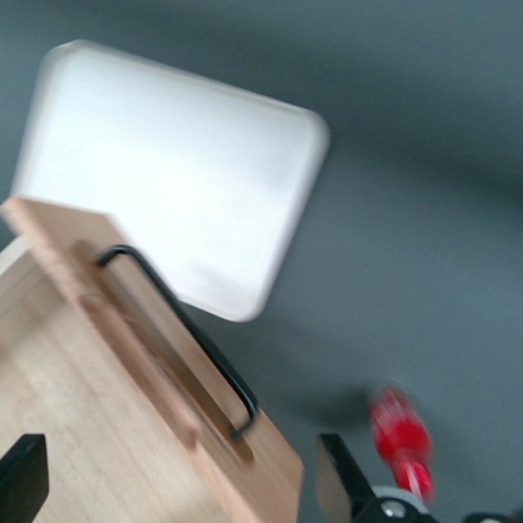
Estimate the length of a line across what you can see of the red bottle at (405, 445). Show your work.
Physical size ≈ 5.1 cm
Edge pixels: (382, 460), (427, 432)
Size in pixels = √((427 − 382)² + (460 − 432)²) = 53 px
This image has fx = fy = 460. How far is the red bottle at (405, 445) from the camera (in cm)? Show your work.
Distance = focal length × physical size / size in pixels = 460 × 5.1 / 53 = 44.3 cm
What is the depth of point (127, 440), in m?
0.409
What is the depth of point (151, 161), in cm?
58.7
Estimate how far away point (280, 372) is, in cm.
57.3
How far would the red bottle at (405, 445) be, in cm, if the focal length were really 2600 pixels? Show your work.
Distance = focal length × physical size / size in pixels = 2600 × 5.1 / 53 = 250.2 cm
